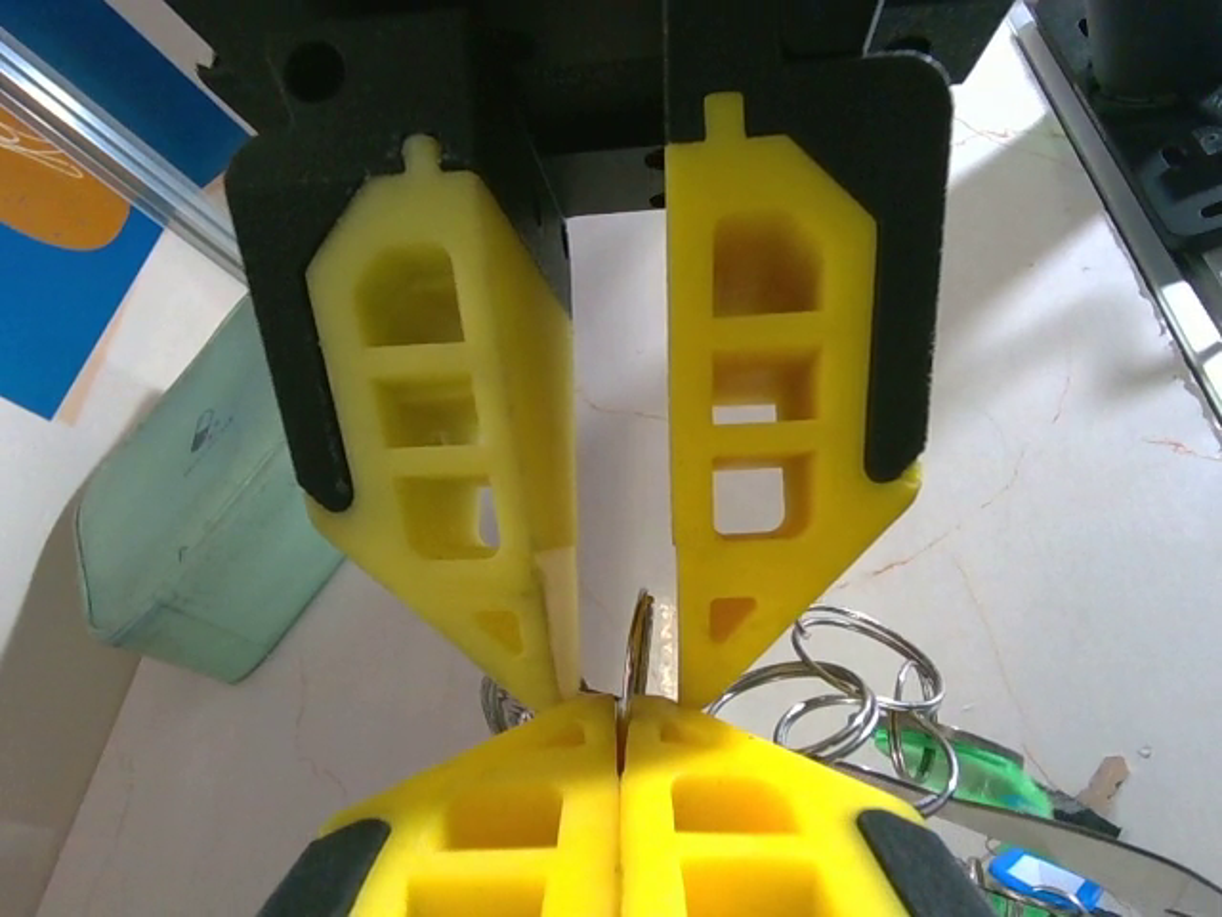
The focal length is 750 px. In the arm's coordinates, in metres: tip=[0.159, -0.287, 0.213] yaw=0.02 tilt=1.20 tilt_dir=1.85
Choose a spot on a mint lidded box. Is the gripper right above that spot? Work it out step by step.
Mint lidded box: pixel (193, 545)
Spot straight below the gripper: (624, 737)
Offset right in the picture ≈ -0.372 m
Offset up in the picture ≈ 0.206 m
Picture right, in the arm's axes = (cos(yaw), sin(yaw)) = (cos(0.02), sin(0.02)) = (1.000, 0.020)
Picture up, in the arm's axes = (-sin(yaw), cos(yaw)) = (-0.020, 1.000)
Move = offset right · picture right + offset up · picture up = -0.372 · (1.000, 0.020) + 0.206 · (-0.020, 1.000) = (-0.376, 0.199) m
Goal = tip + move = (0.159, -0.287) + (-0.376, 0.199) = (-0.217, -0.088) m
Distance to move = √((-0.376)² + 0.199²) = 0.425 m
Lined up (within 0.02 m)? 0.425 ≥ 0.02, so no
